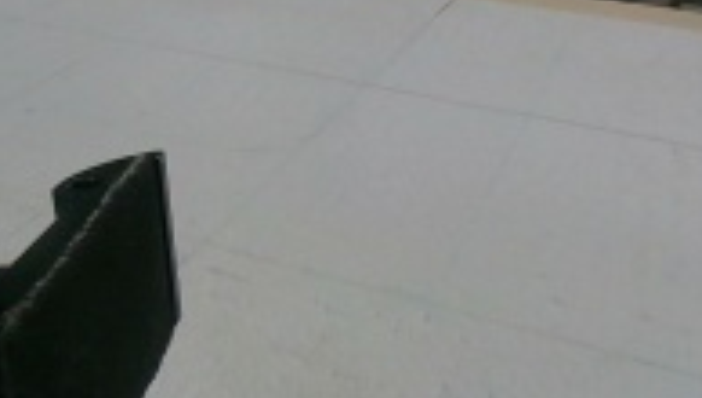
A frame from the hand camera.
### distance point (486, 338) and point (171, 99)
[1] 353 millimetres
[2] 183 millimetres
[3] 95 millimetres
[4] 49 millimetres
[2] 183 millimetres

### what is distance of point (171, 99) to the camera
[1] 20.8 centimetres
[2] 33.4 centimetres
[2] 33.4 centimetres

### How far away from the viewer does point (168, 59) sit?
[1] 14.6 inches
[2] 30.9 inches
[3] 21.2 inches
[1] 14.6 inches

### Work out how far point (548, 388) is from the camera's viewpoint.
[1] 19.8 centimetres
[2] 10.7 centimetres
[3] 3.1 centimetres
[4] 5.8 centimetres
[1] 19.8 centimetres

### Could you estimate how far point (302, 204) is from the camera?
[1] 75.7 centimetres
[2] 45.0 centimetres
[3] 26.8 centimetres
[3] 26.8 centimetres

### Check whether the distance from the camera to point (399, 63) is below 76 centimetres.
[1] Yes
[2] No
[1] Yes

